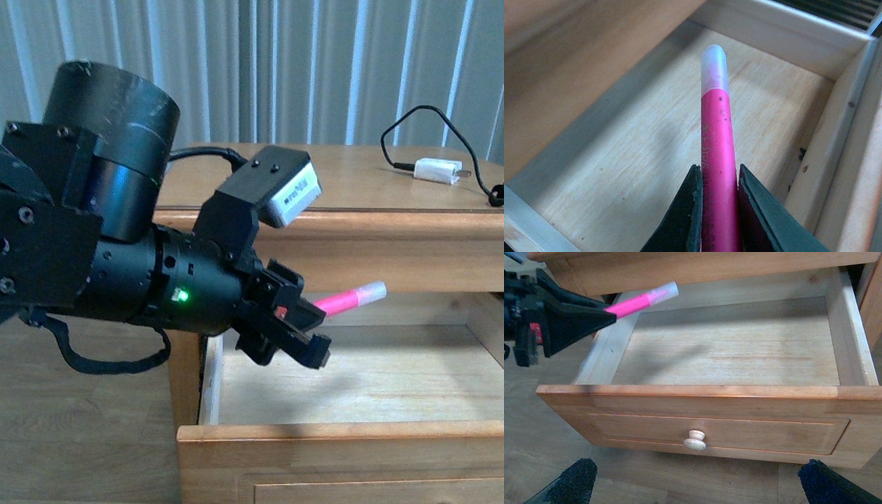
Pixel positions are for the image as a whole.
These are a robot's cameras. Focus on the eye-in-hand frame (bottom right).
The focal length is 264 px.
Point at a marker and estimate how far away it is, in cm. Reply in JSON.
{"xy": [641, 300], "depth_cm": 28.9}
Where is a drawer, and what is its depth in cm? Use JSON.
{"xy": [749, 435], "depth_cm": 29.4}
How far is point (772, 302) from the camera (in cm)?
45.4
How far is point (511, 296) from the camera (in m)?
0.216
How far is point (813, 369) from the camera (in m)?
0.358
